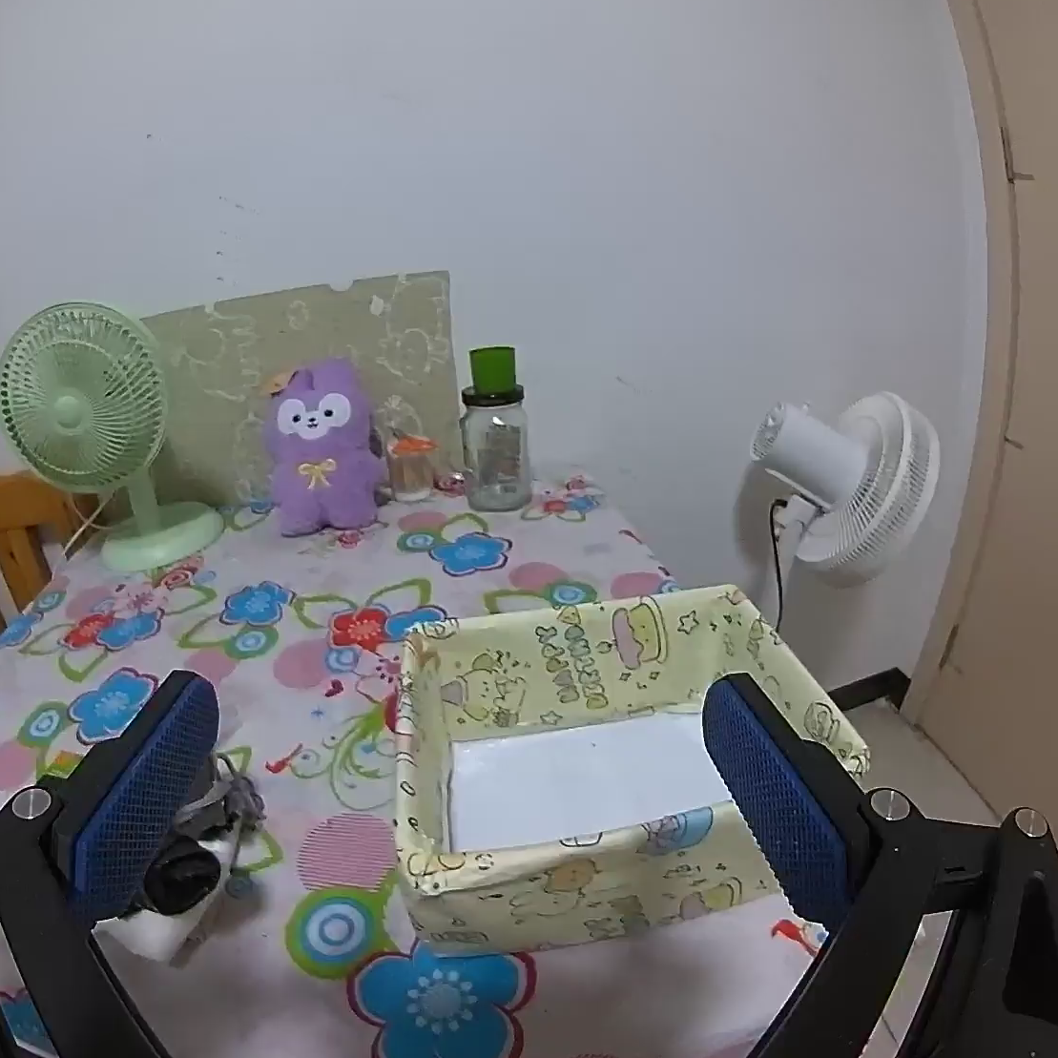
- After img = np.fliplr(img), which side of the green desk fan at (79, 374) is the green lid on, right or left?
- left
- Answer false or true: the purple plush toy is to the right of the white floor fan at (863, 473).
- false
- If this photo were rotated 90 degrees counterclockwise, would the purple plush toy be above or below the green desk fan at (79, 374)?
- above
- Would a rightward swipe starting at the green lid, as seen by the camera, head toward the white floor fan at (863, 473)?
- yes
